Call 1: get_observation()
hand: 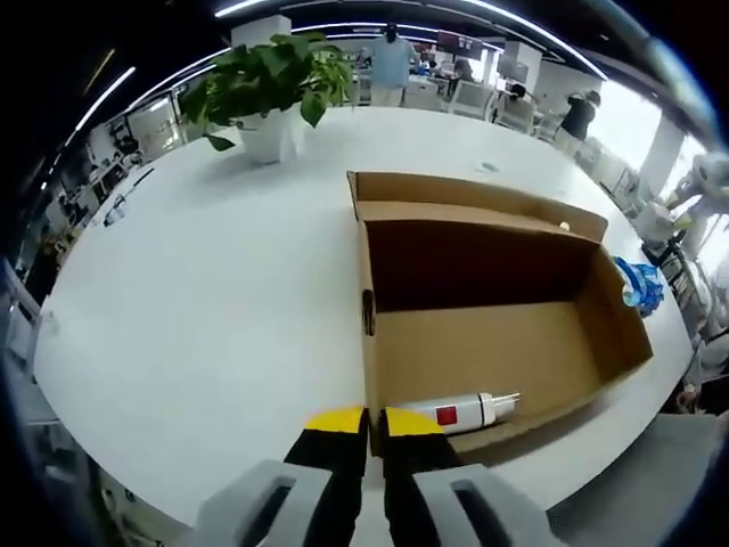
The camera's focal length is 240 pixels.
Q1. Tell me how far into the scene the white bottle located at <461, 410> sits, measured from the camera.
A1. ~15.4cm

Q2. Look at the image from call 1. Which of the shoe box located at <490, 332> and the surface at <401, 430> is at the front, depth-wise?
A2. the surface at <401, 430>

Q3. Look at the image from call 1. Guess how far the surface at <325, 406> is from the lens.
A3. ~18.3cm

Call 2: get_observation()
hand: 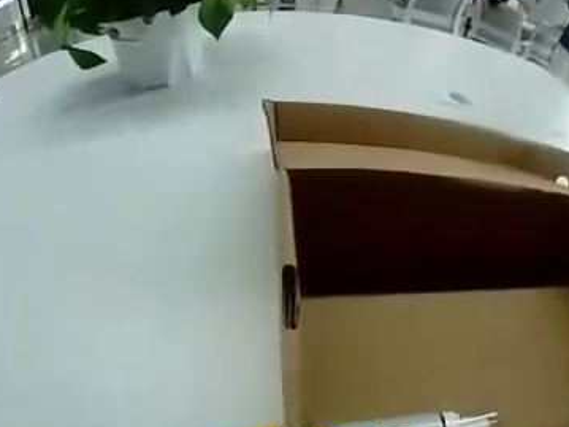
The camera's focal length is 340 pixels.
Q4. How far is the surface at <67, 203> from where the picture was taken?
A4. ~29.9cm

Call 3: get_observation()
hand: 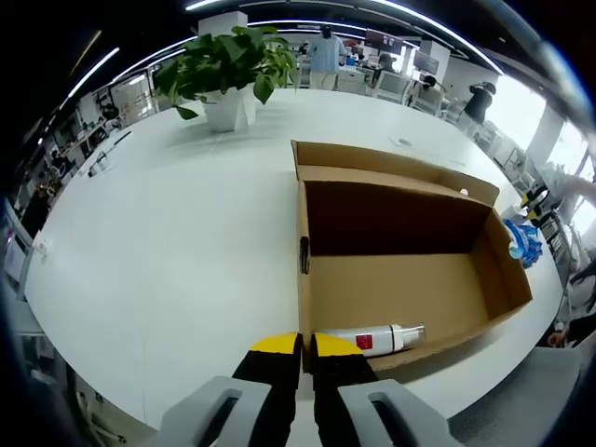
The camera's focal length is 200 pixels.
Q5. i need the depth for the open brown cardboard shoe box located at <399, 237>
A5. ~22.8cm

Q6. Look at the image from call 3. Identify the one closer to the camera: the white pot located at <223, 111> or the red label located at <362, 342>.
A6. the red label

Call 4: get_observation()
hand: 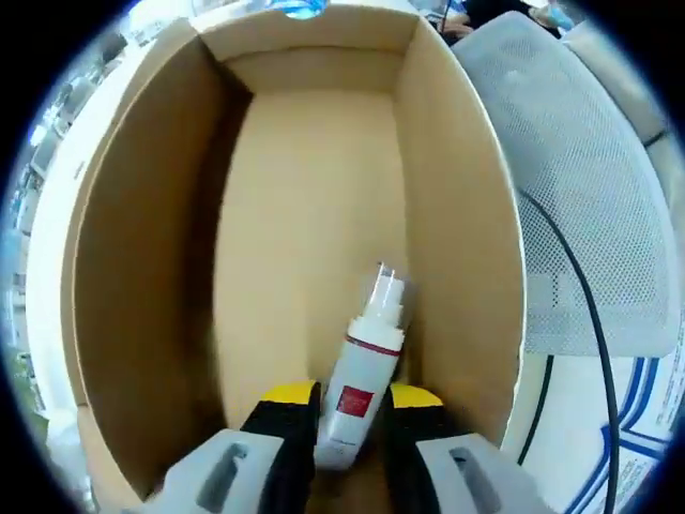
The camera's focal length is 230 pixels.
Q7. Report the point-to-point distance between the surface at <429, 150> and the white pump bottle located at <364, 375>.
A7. ~11.6cm

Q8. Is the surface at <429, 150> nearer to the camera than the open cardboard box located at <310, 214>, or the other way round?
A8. the surface at <429, 150>

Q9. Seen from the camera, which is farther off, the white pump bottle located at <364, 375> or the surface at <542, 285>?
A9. the surface at <542, 285>

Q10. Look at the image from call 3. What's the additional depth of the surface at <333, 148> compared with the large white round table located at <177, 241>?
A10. ~6.0cm

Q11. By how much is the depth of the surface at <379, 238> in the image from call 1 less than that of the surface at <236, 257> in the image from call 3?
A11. 4.7cm

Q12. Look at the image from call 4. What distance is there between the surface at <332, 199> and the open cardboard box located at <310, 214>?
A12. ~1.7cm

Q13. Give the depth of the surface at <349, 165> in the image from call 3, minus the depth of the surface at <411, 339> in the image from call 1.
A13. 9.6cm

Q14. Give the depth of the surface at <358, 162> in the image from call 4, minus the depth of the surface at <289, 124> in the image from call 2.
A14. -17.5cm

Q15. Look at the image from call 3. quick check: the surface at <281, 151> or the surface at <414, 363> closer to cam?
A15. the surface at <414, 363>

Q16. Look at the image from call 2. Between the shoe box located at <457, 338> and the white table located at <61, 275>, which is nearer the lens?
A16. the shoe box

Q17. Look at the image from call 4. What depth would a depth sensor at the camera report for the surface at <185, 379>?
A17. ~10.6cm

